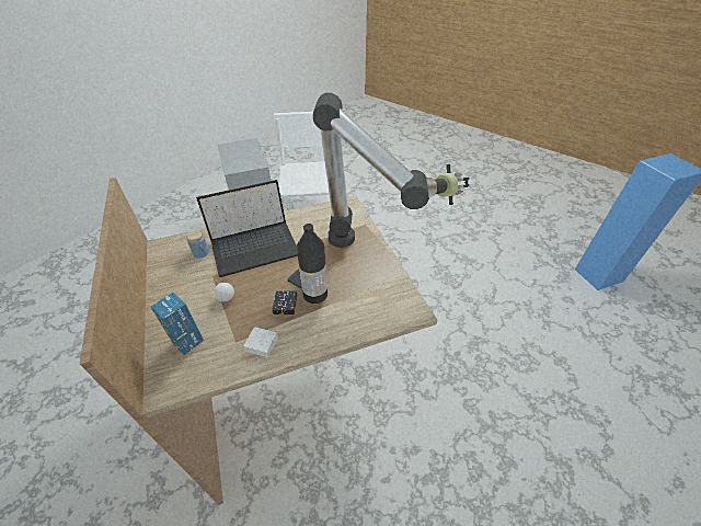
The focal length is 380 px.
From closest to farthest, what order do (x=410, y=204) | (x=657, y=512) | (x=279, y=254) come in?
(x=410, y=204) → (x=279, y=254) → (x=657, y=512)

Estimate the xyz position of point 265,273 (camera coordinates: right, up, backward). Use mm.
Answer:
(-321, -39, -1417)

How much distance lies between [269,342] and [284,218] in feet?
2.023

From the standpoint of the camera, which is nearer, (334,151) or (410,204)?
(410,204)

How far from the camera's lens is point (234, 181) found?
232.2 centimetres

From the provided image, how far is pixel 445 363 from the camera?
7.129ft

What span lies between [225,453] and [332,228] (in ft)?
4.094

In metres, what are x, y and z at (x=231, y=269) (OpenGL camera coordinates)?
(-0.449, -0.023, -1.417)

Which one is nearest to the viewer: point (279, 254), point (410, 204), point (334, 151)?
point (410, 204)

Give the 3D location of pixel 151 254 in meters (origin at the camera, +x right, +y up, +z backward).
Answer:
(-0.791, 0.033, -1.492)

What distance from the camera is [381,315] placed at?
4.191ft

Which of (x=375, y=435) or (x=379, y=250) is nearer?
(x=379, y=250)

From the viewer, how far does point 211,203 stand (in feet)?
4.772

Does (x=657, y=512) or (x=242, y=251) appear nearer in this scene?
(x=242, y=251)

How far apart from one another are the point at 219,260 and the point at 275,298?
1.053 feet

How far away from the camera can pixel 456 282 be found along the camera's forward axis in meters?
2.621

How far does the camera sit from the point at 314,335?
121.9 centimetres

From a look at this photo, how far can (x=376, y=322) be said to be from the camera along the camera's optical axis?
1.255 meters

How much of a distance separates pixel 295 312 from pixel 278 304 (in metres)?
0.063

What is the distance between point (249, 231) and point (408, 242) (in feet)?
5.254

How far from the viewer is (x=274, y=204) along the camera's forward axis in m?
1.553

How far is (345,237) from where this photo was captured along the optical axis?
1.510 meters

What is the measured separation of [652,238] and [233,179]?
260.0 centimetres
